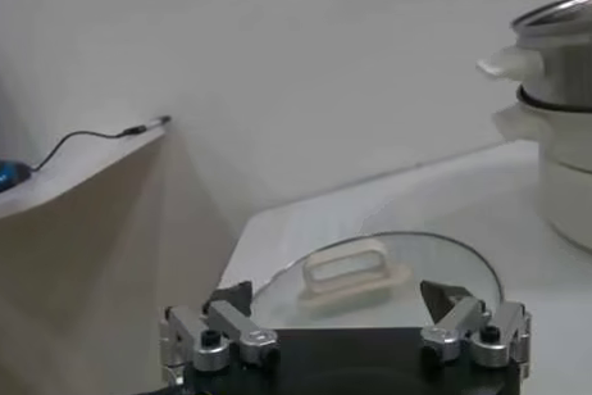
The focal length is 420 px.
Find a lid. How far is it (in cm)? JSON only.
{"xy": [350, 286], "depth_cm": 42.6}
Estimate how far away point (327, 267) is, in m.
0.456
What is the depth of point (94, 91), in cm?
75.0
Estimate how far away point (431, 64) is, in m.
0.694
